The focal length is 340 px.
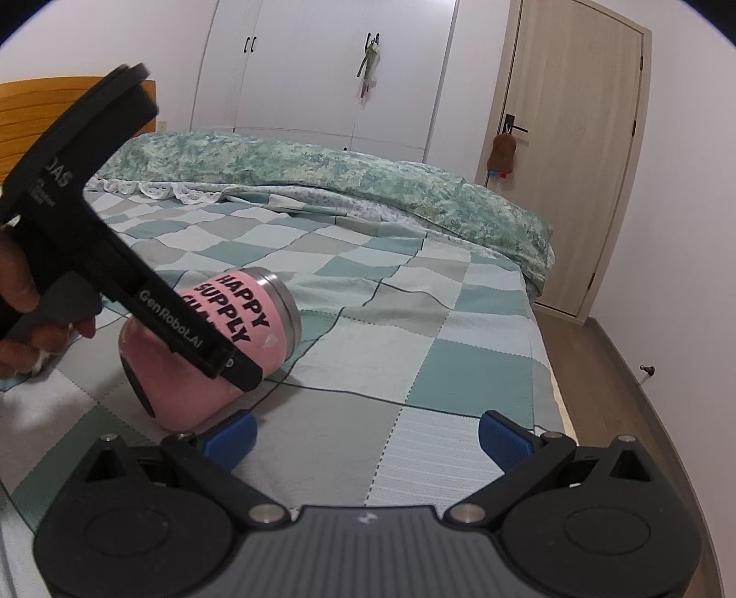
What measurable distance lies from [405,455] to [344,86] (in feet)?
6.951

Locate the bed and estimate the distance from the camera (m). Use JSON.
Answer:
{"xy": [414, 349], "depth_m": 0.313}

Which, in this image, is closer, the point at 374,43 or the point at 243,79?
the point at 374,43

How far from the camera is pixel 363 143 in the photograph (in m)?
1.802

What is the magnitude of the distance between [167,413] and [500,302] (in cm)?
41.4

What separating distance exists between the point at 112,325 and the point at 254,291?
0.650 feet

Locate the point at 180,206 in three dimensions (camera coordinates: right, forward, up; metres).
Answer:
(-0.472, 0.710, 0.306)

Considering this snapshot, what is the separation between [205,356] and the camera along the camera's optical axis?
0.153 m

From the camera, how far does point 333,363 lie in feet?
0.935

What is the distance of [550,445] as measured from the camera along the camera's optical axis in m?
0.082

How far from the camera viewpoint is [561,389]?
1273 mm

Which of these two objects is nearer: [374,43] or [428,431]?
[428,431]

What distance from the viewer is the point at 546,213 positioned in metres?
1.708

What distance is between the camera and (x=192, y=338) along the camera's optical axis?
14.7 centimetres

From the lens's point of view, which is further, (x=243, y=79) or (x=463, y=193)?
(x=243, y=79)

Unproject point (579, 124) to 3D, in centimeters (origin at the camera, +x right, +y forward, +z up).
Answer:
(118.6, 141.5, 117.2)

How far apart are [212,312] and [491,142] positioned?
1.925 metres

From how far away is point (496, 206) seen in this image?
0.794m
